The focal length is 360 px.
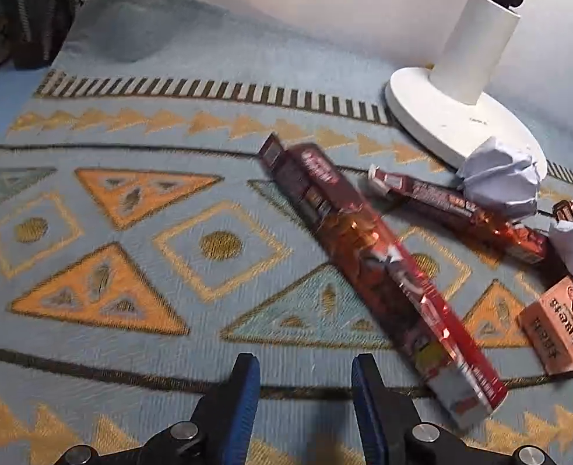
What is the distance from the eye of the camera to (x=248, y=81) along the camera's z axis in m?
0.259

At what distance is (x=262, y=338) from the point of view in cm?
13.7

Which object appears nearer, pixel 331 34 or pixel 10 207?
pixel 10 207

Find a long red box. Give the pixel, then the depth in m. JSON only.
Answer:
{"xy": [377, 268], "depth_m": 0.146}

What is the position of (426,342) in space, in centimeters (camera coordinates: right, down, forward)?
(5.6, 4.3, 13.0)

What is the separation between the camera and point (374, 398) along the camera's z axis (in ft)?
0.271

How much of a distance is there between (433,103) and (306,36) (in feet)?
0.481

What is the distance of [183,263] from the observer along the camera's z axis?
152 mm

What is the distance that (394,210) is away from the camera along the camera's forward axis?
196 mm

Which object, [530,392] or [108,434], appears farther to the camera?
[530,392]

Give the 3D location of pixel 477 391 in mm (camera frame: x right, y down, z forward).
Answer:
(73, 60, 114)

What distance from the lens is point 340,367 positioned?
13.3 cm

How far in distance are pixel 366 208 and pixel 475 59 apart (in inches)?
7.86

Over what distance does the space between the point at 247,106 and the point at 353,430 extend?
0.207 metres

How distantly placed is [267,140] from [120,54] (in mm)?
164

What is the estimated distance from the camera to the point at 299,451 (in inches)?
4.35

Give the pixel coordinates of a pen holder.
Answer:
(36,23)

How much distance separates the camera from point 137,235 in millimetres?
157

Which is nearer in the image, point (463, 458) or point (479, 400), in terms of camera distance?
point (463, 458)

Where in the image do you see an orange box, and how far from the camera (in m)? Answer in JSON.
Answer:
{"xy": [561, 323], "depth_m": 0.141}
